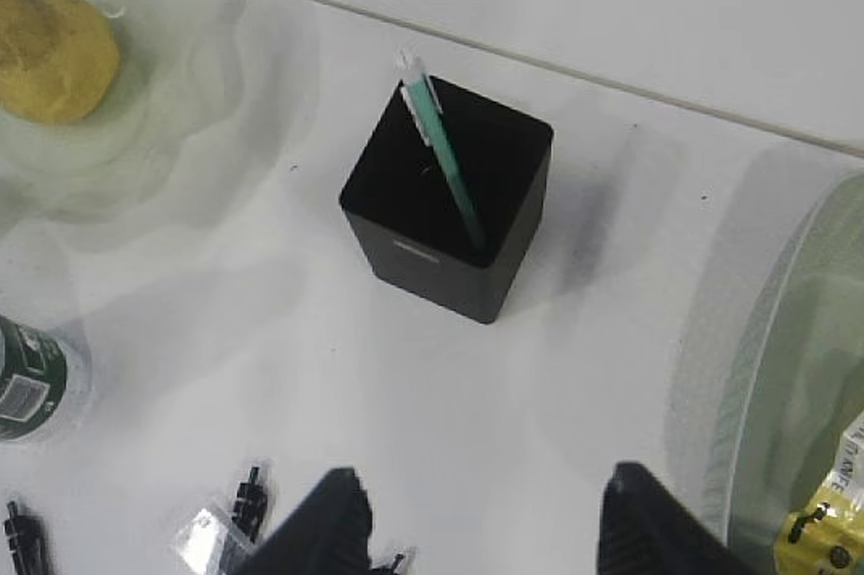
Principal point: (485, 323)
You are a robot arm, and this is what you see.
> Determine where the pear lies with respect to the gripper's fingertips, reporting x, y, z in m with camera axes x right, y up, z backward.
(-0.231, 0.167, -0.294)
